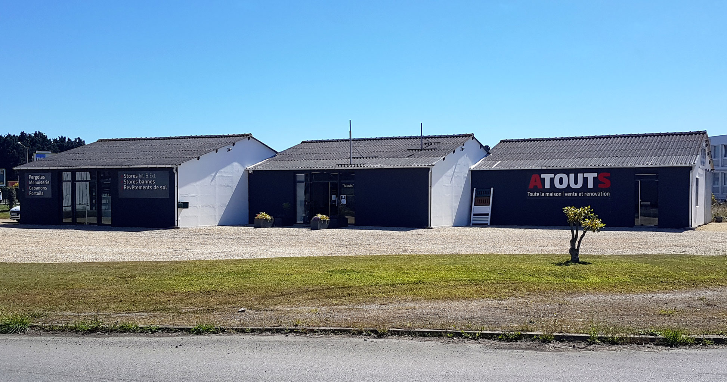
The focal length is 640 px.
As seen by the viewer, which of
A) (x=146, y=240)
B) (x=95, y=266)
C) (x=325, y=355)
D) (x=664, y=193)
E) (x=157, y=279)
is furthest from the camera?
(x=664, y=193)

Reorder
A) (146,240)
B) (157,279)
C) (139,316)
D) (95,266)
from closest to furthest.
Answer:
(139,316) < (157,279) < (95,266) < (146,240)

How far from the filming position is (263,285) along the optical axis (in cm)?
1064

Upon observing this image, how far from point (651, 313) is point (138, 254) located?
12.5m

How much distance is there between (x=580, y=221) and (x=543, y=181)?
47.1ft

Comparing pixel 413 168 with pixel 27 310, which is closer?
pixel 27 310

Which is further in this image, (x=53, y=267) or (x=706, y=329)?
(x=53, y=267)

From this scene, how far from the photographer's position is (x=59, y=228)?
26484 mm

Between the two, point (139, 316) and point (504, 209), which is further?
point (504, 209)

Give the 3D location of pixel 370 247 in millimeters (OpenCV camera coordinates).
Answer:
(187, 1618, 18375)

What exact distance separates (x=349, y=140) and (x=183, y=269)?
2065 centimetres

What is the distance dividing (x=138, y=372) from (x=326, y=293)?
4.19 meters

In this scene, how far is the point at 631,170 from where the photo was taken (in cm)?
2578

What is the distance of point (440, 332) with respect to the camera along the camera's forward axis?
733 cm

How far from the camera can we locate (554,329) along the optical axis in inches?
288

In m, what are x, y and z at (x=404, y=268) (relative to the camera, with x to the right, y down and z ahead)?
(0.81, 1.52, 12.67)

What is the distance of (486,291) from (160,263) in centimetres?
750

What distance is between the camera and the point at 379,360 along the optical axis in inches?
252

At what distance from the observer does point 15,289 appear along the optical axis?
10.4 m

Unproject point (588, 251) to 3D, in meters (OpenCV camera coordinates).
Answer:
(5.74, 1.55, 16.38)

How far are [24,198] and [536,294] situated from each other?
2689 centimetres

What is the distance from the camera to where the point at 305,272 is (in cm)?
1207

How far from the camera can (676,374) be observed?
577cm
